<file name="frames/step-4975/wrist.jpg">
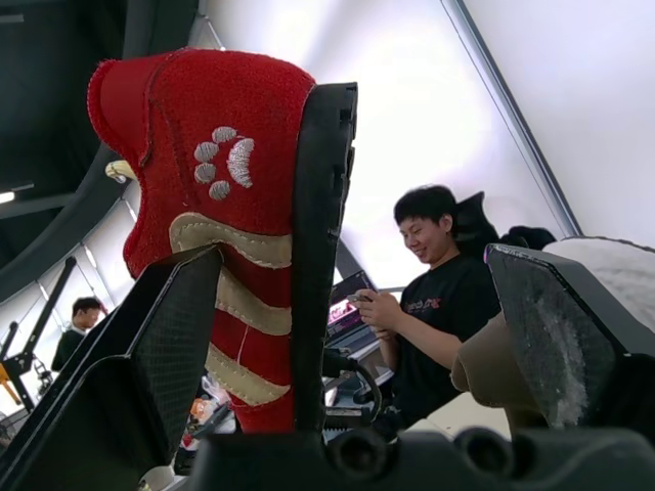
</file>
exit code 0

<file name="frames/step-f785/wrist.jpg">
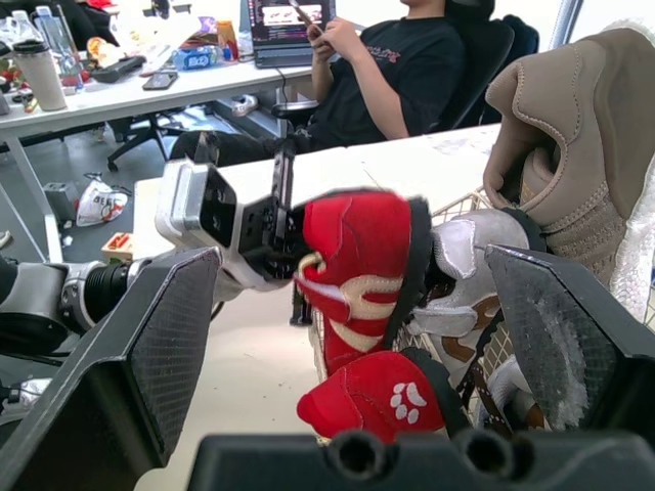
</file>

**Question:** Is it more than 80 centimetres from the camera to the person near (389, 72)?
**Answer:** yes

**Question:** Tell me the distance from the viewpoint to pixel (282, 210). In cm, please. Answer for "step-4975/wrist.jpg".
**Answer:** 9.6 centimetres

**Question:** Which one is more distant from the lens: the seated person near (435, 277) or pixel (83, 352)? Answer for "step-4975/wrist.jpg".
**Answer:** the seated person near (435, 277)

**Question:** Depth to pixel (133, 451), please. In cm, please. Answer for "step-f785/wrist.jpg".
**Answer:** 6.7 centimetres

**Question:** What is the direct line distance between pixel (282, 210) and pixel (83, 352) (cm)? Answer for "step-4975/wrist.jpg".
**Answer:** 5.0 centimetres

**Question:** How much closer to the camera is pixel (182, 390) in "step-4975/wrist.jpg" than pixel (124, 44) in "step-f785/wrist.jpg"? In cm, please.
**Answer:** 144.6 centimetres

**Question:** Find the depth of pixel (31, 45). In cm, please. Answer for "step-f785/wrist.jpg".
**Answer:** 101.6 centimetres

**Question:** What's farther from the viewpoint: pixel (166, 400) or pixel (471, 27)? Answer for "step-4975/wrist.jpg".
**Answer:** pixel (471, 27)

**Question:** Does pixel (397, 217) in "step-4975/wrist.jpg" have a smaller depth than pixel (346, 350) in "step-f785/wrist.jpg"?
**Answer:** no

